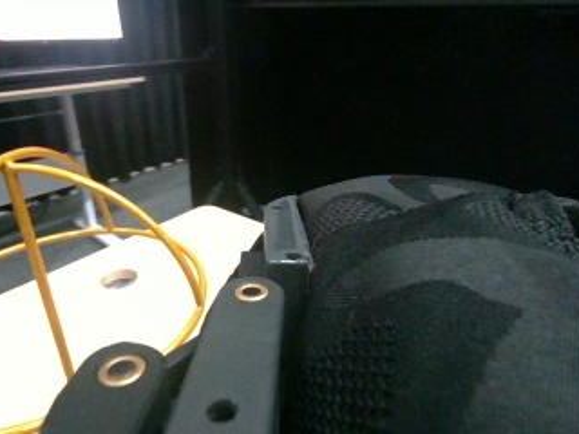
<question>The cap seen at [458, 306] is it farther from camera than the surface at [136, 138]? Yes or no?</question>
<answer>No.</answer>
<question>Need depth of the surface at [333, 225] from the camera. Round it.</question>
<answer>10 cm.</answer>
<question>At what distance from the camera does the surface at [303, 161] appear? Round it.</question>
<answer>134 cm.</answer>
<question>How far apart are the surface at [136, 138] and the cap seen at [458, 306] in real space, point to point? Round it.</question>
<answer>257 cm.</answer>
<question>270 cm — is the surface at [239, 183] closer than that to the camera? Yes or no?</question>
<answer>Yes.</answer>
<question>Is the surface at [458, 234] out past 20 cm from the camera? Yes or no?</question>
<answer>No.</answer>
<question>I'd like the distance from the camera to the surface at [446, 136]. Round it.</question>
<answer>103 cm.</answer>
